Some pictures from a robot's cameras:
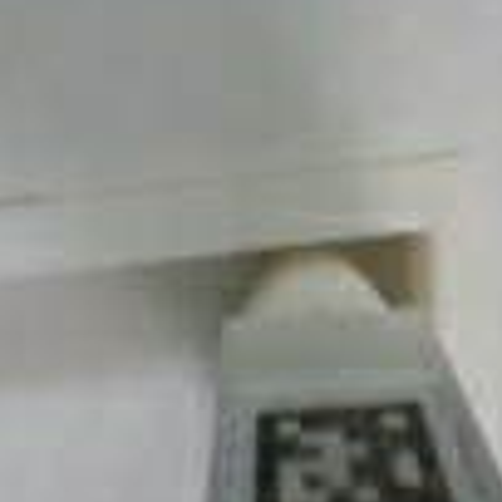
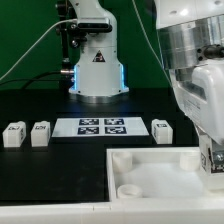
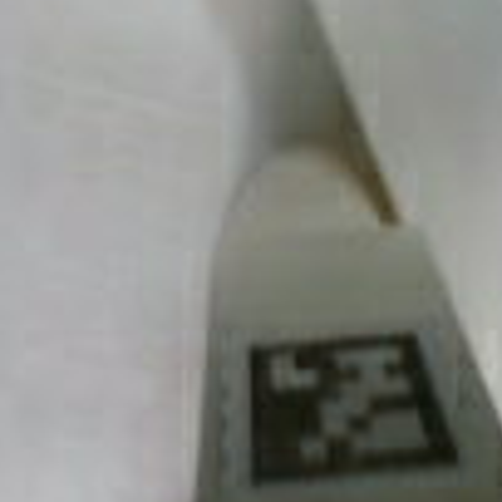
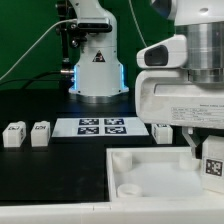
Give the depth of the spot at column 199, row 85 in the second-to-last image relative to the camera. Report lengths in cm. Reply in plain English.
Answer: The spot at column 199, row 85 in the second-to-last image lies at roughly 13.7 cm from the camera.
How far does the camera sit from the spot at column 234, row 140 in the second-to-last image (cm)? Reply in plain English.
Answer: Looking through the camera, the spot at column 234, row 140 in the second-to-last image is about 13.9 cm away.
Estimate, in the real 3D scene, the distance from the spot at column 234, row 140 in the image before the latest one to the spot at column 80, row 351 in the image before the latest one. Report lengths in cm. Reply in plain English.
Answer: The Euclidean distance from the spot at column 234, row 140 in the image before the latest one to the spot at column 80, row 351 in the image before the latest one measures 3.5 cm.
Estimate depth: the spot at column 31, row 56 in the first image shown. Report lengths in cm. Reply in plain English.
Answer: The distance from the camera to the spot at column 31, row 56 in the first image shown is 11.9 cm.
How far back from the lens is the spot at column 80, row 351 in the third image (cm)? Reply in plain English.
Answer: From the lens, the spot at column 80, row 351 in the third image is about 14.4 cm away.
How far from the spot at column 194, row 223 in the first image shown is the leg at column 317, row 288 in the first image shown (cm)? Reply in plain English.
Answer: The Euclidean distance from the leg at column 317, row 288 in the first image shown to the spot at column 194, row 223 in the first image shown measures 2.0 cm.
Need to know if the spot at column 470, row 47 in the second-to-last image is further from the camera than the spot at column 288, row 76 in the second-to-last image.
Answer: No
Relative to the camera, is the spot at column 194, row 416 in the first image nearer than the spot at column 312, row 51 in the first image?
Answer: No
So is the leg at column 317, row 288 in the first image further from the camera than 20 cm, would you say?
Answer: No
